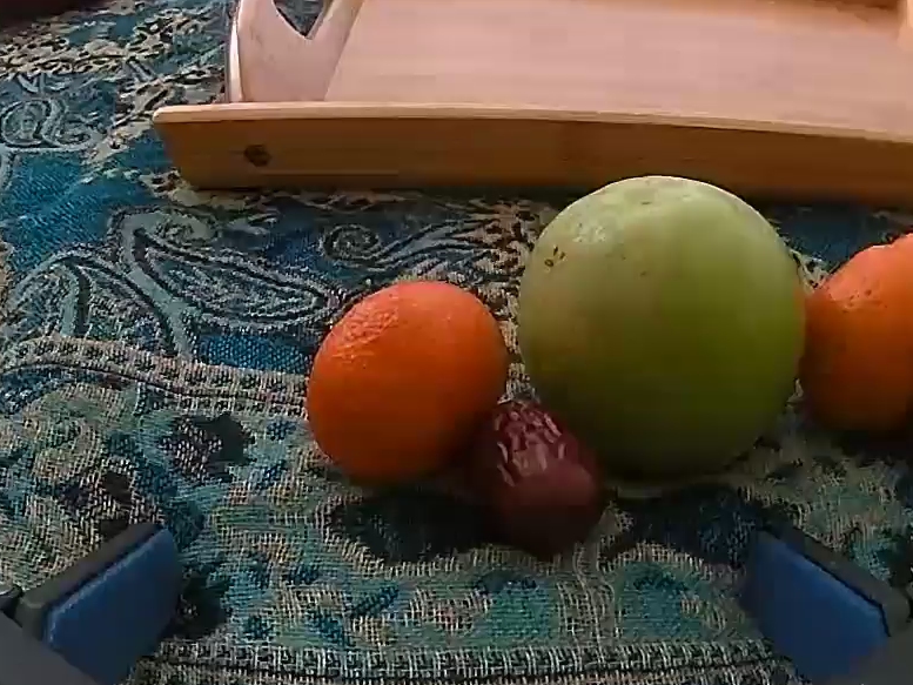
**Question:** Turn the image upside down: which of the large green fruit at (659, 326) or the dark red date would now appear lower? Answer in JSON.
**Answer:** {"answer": "the large green fruit"}

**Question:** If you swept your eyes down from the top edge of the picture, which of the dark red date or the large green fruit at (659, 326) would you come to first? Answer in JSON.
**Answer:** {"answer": "the large green fruit"}

